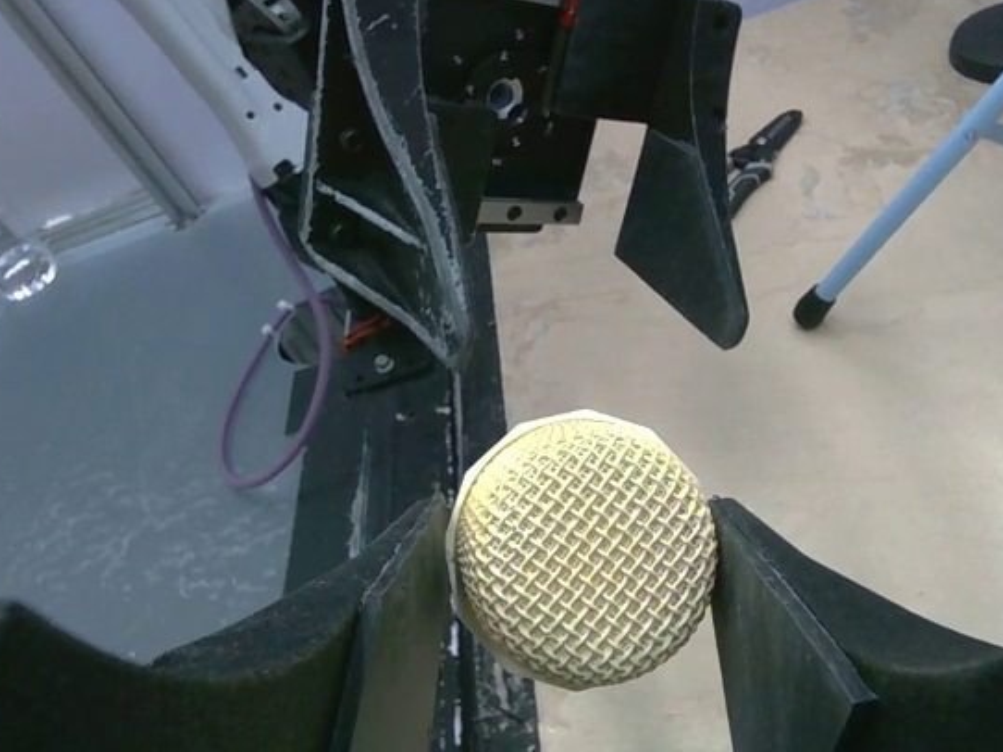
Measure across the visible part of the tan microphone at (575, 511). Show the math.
True size ≈ 4.2 cm
Opposite edges: (559, 414), (604, 685)
Apparent size = √((604 − 559)² + (685 − 414)²) = 275 px
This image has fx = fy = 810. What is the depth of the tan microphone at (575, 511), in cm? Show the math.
Distance = focal length × true size / apparent size = 810 × 4.2 / 275 = 12.4 cm
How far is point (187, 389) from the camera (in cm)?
65.7
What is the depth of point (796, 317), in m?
0.511
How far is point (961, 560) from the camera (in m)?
0.384
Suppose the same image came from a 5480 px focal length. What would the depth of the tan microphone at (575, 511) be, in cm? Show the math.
Distance = focal length × true size / apparent size = 5480 × 4.2 / 275 = 83.7 cm
